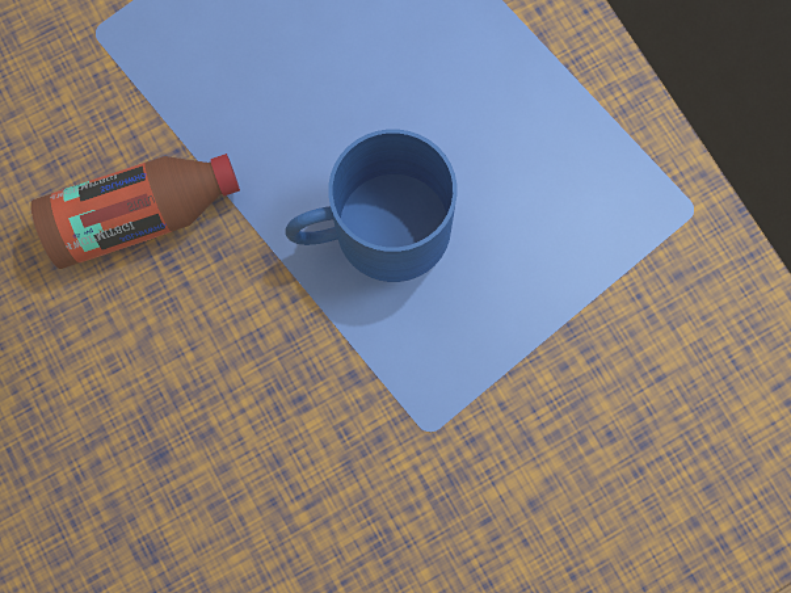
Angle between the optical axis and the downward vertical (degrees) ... 13°
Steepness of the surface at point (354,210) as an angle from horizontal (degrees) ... 0°
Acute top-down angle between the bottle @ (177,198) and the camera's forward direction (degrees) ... 72°
